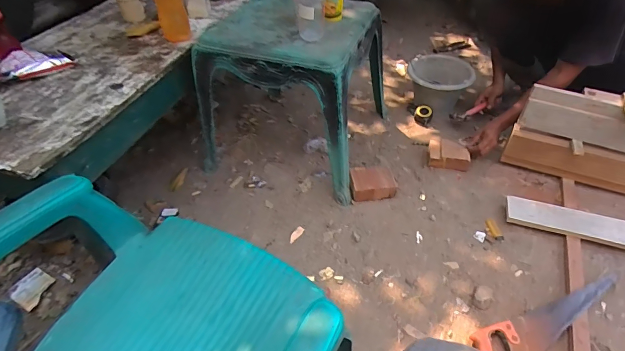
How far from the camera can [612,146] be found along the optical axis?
934 millimetres

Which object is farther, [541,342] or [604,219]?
[604,219]

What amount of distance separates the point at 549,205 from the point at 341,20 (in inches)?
30.96

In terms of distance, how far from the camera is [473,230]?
39.85 inches

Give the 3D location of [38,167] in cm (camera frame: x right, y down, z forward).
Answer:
(-48.3, -1.5, 67.1)

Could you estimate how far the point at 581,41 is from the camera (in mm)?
987

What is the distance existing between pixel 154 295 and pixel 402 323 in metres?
0.540

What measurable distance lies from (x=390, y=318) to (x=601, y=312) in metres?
0.503

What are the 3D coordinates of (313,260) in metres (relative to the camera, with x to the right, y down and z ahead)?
(0.003, 0.228, 0.974)

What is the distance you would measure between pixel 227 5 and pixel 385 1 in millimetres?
1529

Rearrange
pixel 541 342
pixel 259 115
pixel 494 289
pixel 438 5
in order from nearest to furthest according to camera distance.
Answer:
pixel 541 342, pixel 494 289, pixel 259 115, pixel 438 5

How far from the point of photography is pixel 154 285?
68.5cm

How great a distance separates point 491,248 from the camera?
0.968 metres

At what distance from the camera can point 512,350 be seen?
0.762 m

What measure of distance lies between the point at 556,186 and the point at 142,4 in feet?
4.482

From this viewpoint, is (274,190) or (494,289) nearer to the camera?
(494,289)

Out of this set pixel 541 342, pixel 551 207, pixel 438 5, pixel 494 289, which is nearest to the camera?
pixel 541 342

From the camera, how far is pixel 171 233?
0.739 m

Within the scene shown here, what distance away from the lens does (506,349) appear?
0.776m

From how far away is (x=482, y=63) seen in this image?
1570 mm

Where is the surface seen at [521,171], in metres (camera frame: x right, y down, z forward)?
(0.680, -0.012, 1.146)

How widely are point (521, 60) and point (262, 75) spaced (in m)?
0.876

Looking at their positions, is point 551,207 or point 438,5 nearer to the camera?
point 551,207
